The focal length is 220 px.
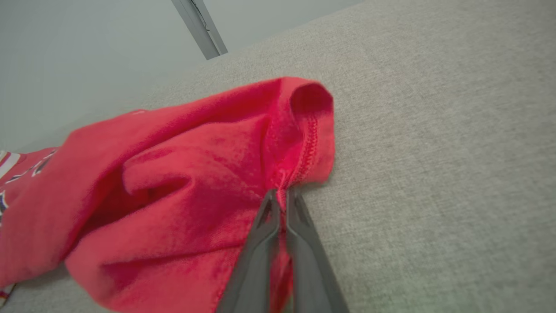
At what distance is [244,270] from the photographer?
0.059 m

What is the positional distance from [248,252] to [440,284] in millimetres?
67

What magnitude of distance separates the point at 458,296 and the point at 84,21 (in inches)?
31.14

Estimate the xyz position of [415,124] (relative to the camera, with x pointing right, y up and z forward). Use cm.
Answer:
(7.2, 1.7, 11.4)

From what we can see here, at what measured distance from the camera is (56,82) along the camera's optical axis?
0.621 metres

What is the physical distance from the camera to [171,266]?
0.291 feet

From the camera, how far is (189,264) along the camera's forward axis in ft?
0.291

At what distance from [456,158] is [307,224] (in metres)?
0.076

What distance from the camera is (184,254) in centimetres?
9.0

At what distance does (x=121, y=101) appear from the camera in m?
0.283

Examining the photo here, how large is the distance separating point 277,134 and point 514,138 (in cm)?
10.9

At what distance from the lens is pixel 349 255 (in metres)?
0.083

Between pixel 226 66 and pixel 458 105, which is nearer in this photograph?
pixel 458 105

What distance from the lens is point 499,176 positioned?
86 millimetres

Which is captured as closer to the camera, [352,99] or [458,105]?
[458,105]

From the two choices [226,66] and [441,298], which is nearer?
[441,298]

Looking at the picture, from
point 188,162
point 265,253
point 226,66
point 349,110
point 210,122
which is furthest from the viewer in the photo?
point 226,66

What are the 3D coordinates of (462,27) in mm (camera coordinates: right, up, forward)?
(136, 96, 161)

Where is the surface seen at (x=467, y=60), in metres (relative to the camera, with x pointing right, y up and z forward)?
(0.119, 0.061, 0.135)

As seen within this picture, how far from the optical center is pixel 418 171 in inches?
3.83

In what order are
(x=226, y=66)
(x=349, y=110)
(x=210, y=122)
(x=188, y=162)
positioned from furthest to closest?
1. (x=226, y=66)
2. (x=349, y=110)
3. (x=210, y=122)
4. (x=188, y=162)

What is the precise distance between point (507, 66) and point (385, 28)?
9.8 cm

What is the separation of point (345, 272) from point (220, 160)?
0.070 meters
